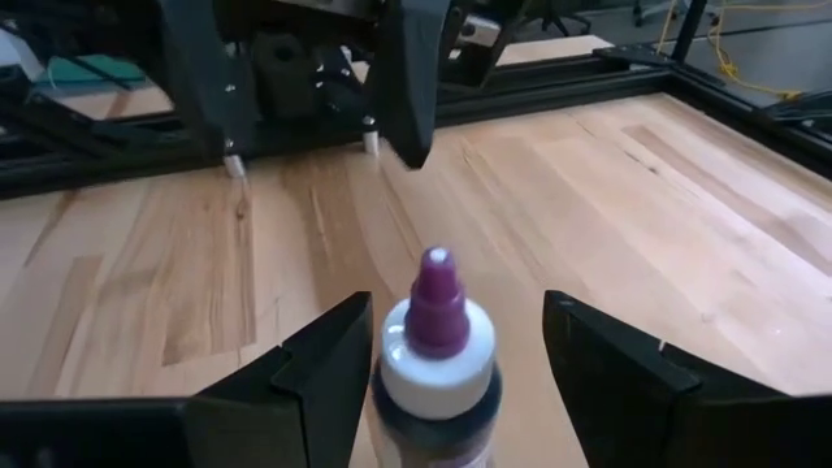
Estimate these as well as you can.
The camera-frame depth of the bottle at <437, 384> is 87 millimeters.
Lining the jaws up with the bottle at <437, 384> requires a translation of 8 millimeters to the left and 4 millimeters down.
